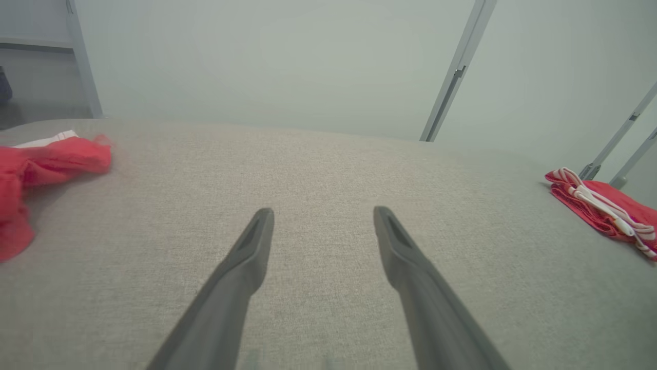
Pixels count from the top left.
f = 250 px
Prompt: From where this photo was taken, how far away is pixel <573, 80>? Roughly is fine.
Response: 88 centimeters

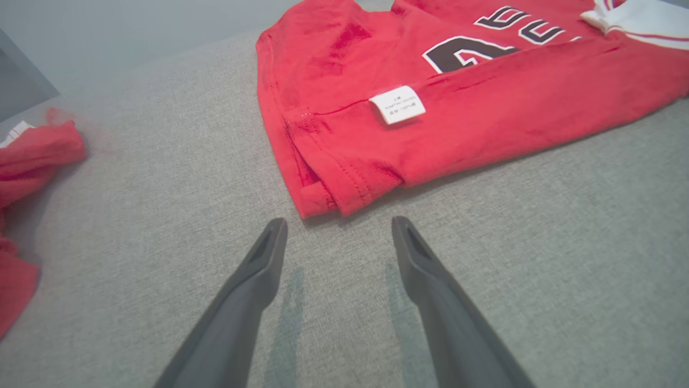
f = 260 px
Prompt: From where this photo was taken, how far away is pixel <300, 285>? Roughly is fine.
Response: 13 centimeters

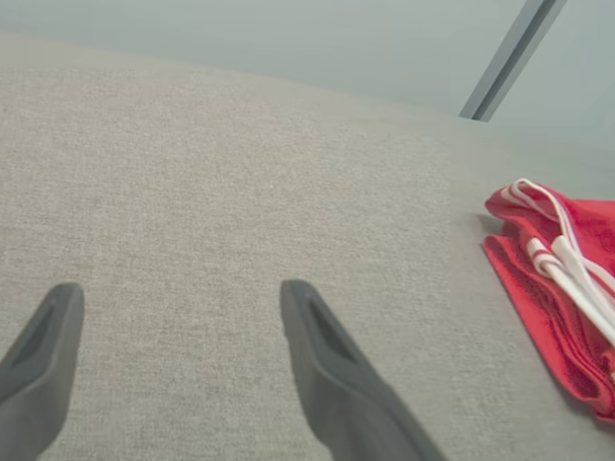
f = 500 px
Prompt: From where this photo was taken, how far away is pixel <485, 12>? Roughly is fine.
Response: 81 centimeters

